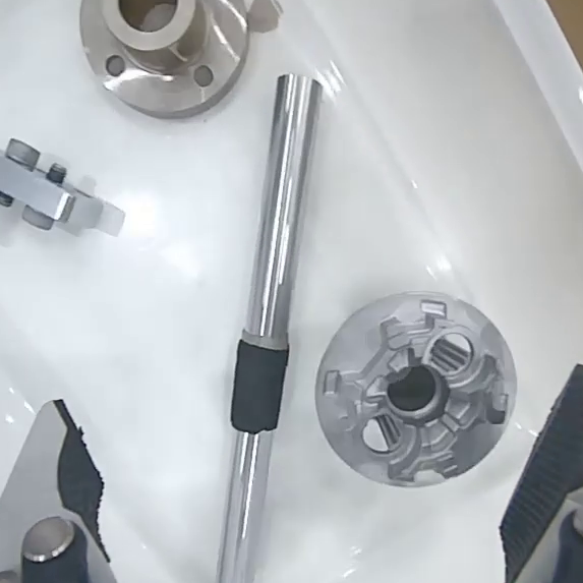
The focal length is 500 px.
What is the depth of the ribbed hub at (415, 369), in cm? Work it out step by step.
Physical size: about 5.8 cm
Opposite edges: (415, 295), (415, 483)
Size in the image = 483 - 295 = 188 px
Depth = focal length * physical size / size in the image = 500 * 5.8 / 188 = 15.4 cm
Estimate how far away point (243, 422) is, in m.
0.19
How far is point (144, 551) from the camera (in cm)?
20.4
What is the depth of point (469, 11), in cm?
17.8
